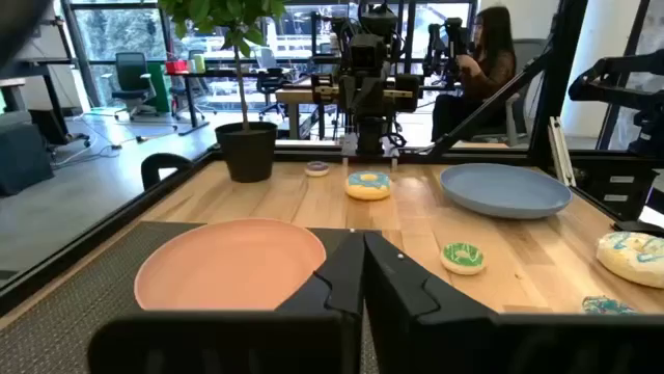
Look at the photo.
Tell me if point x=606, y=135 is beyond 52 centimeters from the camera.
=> yes
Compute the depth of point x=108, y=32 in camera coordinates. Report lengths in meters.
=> Looks like 4.219 meters.
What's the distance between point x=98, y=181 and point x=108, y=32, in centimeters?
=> It's about 243.7 centimeters.
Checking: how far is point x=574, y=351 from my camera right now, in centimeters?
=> Its depth is about 3.5 centimeters.
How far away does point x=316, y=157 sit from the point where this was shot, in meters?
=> The camera is 0.768 meters from point x=316, y=157.
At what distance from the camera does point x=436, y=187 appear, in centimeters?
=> Close to 61.9 centimeters.
